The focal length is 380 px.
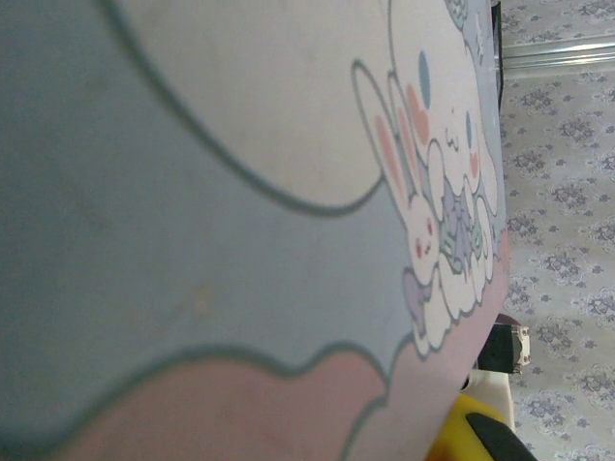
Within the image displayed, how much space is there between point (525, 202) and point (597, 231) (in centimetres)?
11.3

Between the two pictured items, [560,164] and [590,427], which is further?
[560,164]

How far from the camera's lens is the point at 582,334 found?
1.881ft

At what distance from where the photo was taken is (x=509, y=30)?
64.1 centimetres

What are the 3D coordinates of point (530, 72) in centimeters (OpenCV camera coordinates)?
(40.4, -28.7, 67.8)

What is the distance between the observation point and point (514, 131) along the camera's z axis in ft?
2.23

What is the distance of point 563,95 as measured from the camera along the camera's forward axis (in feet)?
2.14

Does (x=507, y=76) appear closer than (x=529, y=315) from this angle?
No

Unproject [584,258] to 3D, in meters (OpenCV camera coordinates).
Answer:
(0.441, 0.044, 0.593)

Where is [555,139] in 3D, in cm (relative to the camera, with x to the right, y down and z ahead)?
(42.9, -15.7, 64.6)

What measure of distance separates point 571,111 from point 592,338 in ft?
1.24

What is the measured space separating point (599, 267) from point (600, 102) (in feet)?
0.91

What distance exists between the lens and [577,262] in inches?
23.46

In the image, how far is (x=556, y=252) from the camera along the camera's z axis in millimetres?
613

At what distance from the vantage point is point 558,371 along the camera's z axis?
578 millimetres

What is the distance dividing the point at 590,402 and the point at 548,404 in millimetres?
54

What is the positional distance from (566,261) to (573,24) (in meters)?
0.38

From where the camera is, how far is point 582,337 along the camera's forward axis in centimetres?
57.3

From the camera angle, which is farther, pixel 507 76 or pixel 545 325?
pixel 507 76

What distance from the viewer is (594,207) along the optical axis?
60.0cm

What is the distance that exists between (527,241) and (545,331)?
5.84 inches
